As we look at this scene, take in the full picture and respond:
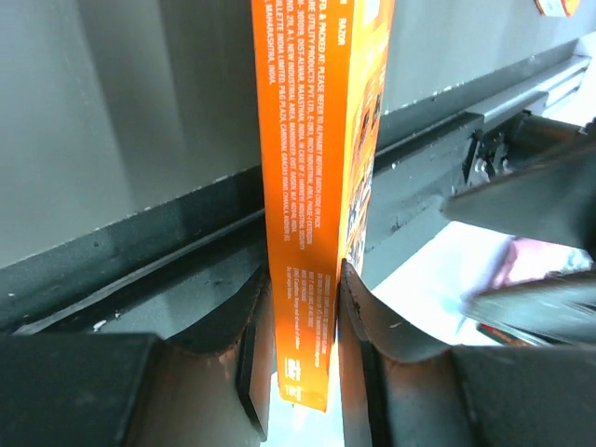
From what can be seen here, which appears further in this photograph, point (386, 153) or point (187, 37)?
point (386, 153)

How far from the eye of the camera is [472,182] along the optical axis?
38.0 centimetres

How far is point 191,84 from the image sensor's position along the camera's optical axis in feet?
0.426

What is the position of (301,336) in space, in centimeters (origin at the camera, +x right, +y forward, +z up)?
(-0.1, 13.1, -4.1)

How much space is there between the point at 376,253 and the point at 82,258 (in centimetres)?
21.0

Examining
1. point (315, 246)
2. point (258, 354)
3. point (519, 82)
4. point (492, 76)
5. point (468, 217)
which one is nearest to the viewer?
point (258, 354)

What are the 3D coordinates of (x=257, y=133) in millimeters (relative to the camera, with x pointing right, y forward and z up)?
(-20, 161, 40)

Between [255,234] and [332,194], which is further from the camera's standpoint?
[255,234]

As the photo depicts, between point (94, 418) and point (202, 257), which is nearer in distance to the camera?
point (94, 418)

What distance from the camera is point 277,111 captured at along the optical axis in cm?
8.9

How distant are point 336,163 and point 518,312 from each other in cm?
10.0

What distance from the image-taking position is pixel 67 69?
0.102 meters

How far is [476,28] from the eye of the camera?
263 millimetres

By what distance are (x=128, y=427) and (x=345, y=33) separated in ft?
0.254

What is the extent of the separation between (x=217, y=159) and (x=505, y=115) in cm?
33.8

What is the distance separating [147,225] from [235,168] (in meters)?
0.044

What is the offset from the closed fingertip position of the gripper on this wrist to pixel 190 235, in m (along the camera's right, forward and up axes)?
(-0.053, 0.018, 0.014)

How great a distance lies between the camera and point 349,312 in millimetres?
93

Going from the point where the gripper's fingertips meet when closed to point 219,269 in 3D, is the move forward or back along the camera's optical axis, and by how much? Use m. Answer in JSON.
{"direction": "forward", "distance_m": 0.028}

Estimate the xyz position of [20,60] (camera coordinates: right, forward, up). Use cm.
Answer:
(-7.4, 9.4, 4.3)

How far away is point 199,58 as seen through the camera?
0.128 m

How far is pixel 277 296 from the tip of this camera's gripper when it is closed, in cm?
2.8

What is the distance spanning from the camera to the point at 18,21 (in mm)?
91

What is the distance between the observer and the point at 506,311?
140 mm

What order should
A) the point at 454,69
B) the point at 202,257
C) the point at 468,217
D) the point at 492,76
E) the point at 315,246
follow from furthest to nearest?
1. the point at 492,76
2. the point at 454,69
3. the point at 468,217
4. the point at 202,257
5. the point at 315,246

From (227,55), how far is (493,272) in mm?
712

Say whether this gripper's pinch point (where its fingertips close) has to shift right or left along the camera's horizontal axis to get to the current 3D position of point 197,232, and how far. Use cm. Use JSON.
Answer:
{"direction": "left", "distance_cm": 5.0}
